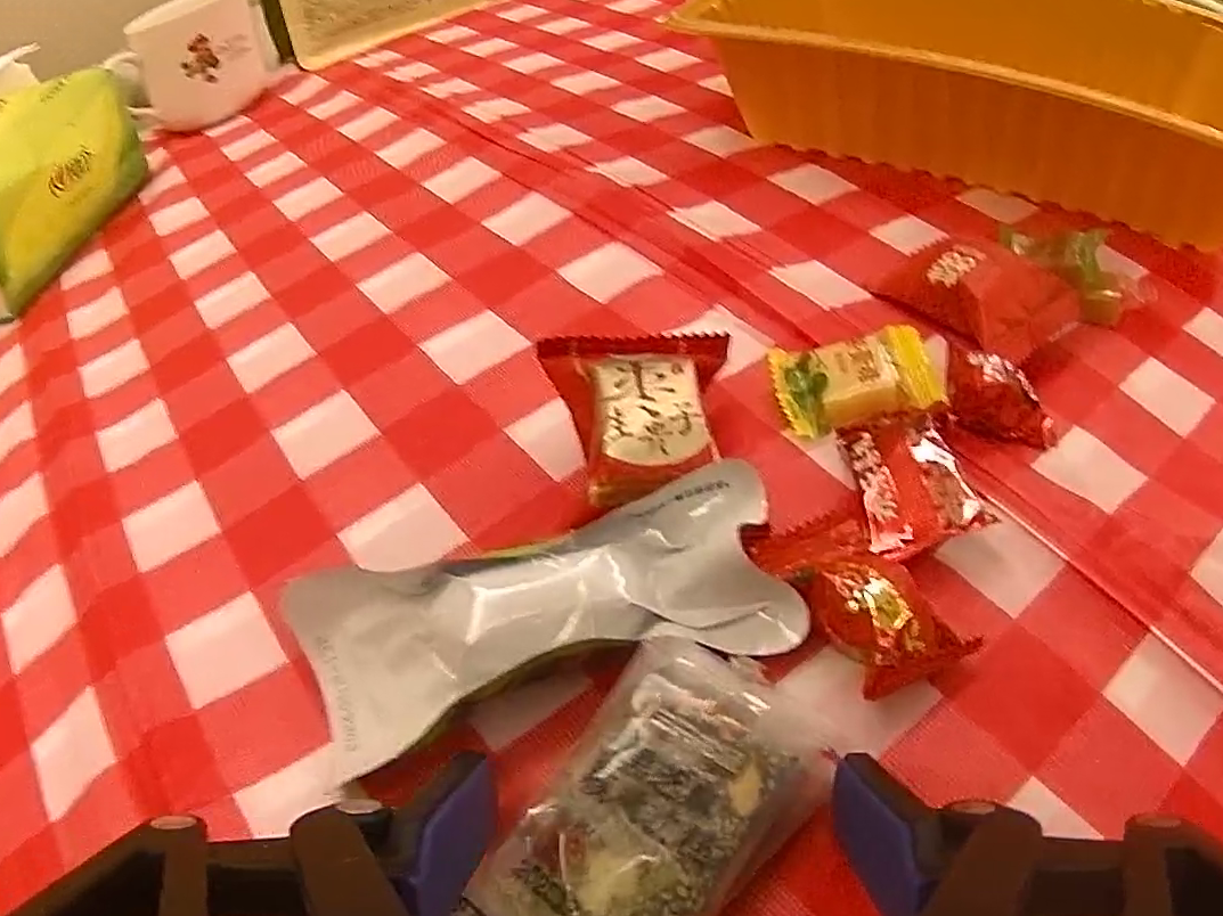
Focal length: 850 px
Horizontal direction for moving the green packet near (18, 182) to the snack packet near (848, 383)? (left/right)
Right
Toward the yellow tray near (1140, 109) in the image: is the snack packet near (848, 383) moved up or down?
Up
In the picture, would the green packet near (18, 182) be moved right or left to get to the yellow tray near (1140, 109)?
Right
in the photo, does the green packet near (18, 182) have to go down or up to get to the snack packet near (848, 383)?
Down
